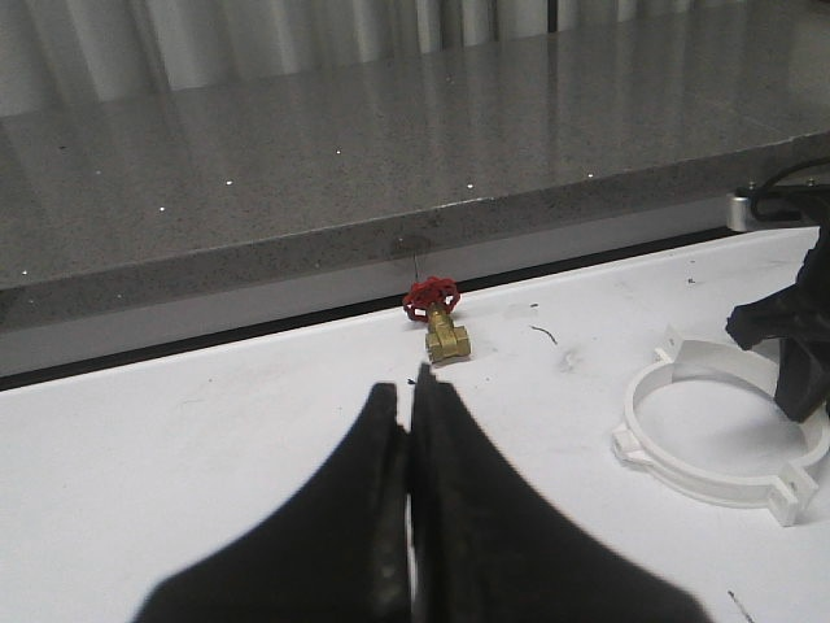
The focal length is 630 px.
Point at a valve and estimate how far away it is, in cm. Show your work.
Pixel: (431, 299)
Edges: (427, 280), (443, 359)
Span in pixels = √((443 − 427)² + (359 − 280)²) = 81 px
Actual span ≈ 7.2 cm
Depth = focal length × actual span ÷ span in pixels = 630 × 7.2 ÷ 81 = 56.0 cm
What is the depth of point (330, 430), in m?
0.475
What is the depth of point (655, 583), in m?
0.062
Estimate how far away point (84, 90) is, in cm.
106.1
